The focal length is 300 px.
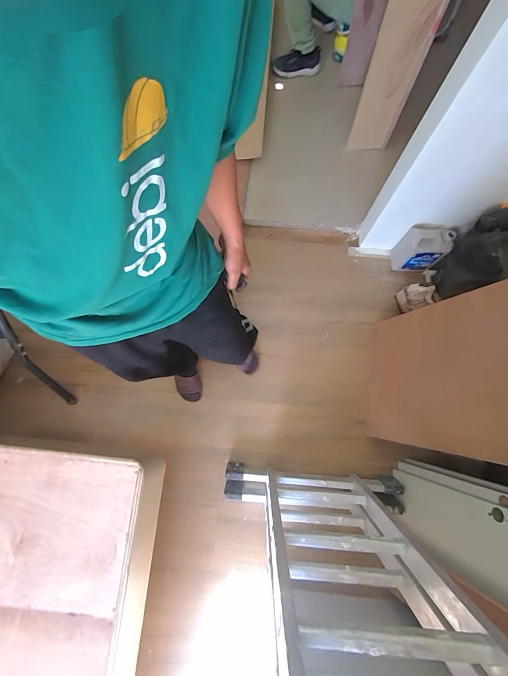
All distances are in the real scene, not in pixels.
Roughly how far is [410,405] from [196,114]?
3.706 ft

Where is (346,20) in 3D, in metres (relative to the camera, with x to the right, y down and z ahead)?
(0.422, -1.457, 1.366)

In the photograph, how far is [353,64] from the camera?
1.460 meters

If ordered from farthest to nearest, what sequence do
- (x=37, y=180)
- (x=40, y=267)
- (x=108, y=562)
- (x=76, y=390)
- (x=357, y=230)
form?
1. (x=357, y=230)
2. (x=76, y=390)
3. (x=108, y=562)
4. (x=40, y=267)
5. (x=37, y=180)

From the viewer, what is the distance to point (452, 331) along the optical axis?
922 mm

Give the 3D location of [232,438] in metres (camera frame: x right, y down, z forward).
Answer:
(-0.094, 0.443, 1.317)

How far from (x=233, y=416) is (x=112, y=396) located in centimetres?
54.5

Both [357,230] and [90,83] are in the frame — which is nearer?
[90,83]

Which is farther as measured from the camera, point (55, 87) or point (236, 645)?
point (236, 645)

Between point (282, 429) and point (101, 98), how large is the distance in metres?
1.260

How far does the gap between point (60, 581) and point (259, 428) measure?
79.0 cm

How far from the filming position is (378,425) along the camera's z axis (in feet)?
3.922

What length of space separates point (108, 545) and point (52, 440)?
2.116 ft

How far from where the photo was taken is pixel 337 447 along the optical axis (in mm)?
1242

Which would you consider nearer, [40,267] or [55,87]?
[55,87]

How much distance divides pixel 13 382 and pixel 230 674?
1.476 m

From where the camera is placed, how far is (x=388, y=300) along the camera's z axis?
4.569 ft

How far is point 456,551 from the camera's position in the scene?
34.66 inches

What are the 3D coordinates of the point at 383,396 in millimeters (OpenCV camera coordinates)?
(518, 234, 1197)

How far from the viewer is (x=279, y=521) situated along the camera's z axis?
75.9 centimetres

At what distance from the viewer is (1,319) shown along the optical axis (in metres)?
1.033

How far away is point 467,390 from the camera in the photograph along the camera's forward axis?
2.947 feet

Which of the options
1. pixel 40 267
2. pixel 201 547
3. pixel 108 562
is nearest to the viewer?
pixel 40 267
